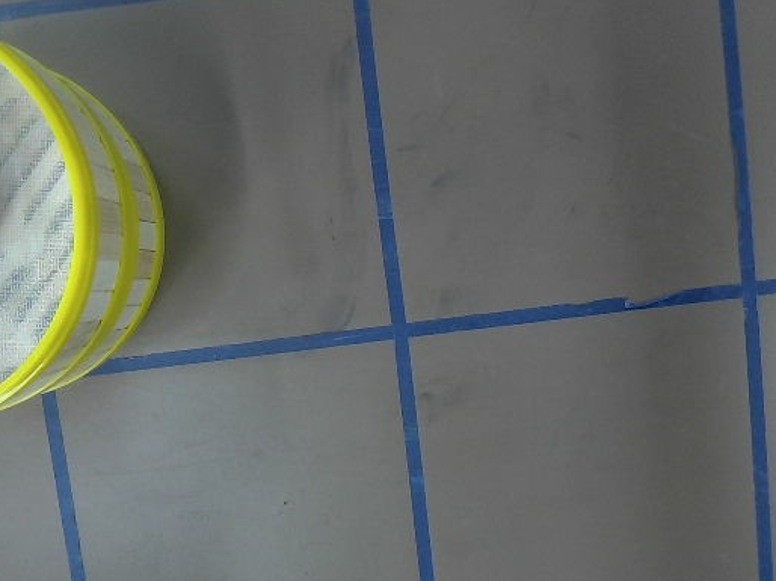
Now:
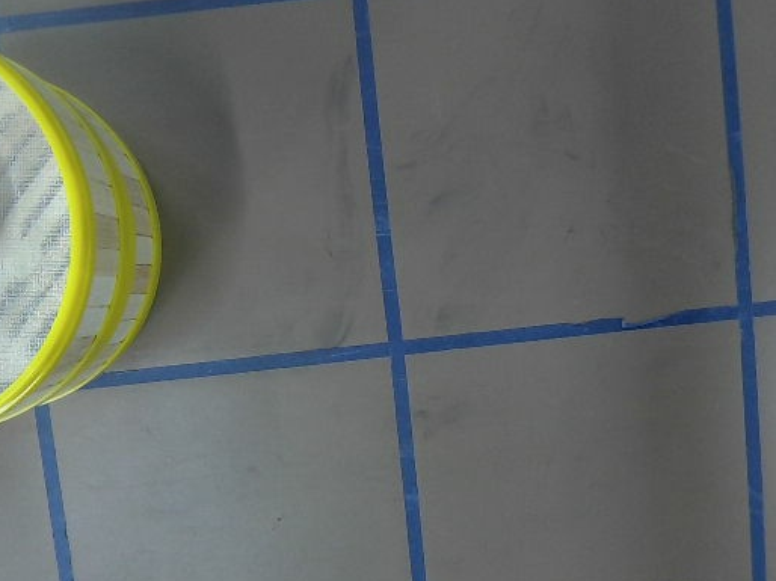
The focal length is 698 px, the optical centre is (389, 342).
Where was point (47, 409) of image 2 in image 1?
[54, 396]
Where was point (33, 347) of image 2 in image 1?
[39, 332]
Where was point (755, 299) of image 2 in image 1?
[759, 277]
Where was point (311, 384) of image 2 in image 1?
[316, 367]
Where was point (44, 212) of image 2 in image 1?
[47, 197]
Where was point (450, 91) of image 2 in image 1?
[451, 72]
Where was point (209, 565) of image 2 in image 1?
[216, 549]
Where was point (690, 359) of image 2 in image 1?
[694, 339]
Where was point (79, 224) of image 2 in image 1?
[82, 209]
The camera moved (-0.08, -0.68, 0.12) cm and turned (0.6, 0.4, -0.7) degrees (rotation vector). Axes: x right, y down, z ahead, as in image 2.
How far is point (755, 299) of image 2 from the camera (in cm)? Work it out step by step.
Same point in image 1: (759, 277)
Lens distortion: small
Corrected for the turn = (759, 277) rotated by (-0.6, -0.4, 0.7) degrees = (753, 289)
Disparity in y = 289 − 299 = -10 px
Pixels from centre = 289 − 342 = -53 px
Depth = (focal length × move down − pixels from centre × move ahead) / disparity = (698 × (-0.68) − (-53) × 0.12) / (-10) = (-474.64 − (-6.36)) / (-10) = -468.28 / (-10) = 46.8 cm
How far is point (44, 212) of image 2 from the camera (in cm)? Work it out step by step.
Same point in image 1: (47, 197)
Lens distortion: small
Corrected for the turn = (47, 197) rotated by (-0.6, -0.4, 0.7) degrees = (43, 200)
Disparity in y = 200 − 212 = -12 px
Pixels from centre = 200 − 342 = -142 px
Depth = (focal length × move down − pixels from centre × move ahead) / disparity = (698 × (-0.68) − (-142) × 0.12) / (-12) = (-474.64 − (-17.04)) / (-12) = -457.6 / (-12) = 38.1 cm
